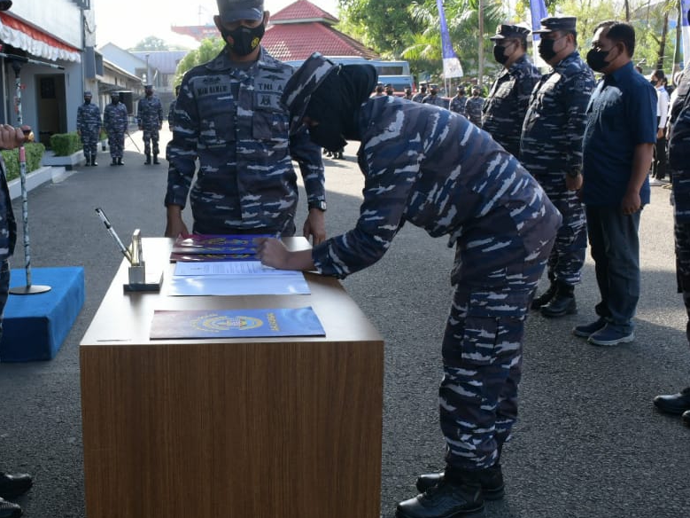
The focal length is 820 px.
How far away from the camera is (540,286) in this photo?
22.4 feet

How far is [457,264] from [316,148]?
3.75 ft

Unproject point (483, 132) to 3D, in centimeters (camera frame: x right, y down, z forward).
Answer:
(46, -43, 282)

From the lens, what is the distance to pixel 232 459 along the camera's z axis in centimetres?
199

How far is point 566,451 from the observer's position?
12.1 feet

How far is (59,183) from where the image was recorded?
1590 centimetres

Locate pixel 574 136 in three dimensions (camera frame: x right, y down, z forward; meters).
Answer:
(1.47, -0.79, 5.42)

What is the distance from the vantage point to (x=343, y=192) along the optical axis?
44.1 ft

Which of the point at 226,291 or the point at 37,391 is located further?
the point at 37,391

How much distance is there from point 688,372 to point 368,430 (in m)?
3.26

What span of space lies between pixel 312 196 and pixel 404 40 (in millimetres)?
48615

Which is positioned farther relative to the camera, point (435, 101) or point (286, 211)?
point (435, 101)

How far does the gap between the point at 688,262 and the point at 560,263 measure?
1766 millimetres

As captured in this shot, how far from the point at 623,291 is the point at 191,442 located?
3.80m

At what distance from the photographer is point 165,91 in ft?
255

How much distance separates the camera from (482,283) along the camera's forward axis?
2.88 m

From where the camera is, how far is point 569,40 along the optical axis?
548cm

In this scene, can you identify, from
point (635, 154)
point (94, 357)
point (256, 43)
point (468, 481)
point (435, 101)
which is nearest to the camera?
point (94, 357)

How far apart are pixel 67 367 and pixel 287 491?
9.47 feet

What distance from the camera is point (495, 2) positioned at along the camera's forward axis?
33080 millimetres

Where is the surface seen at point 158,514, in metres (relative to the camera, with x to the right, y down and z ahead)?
(-0.46, 0.63, 1.98)

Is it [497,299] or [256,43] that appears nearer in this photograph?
[497,299]

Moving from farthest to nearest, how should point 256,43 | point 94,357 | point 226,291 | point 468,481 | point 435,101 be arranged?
point 435,101
point 256,43
point 468,481
point 226,291
point 94,357
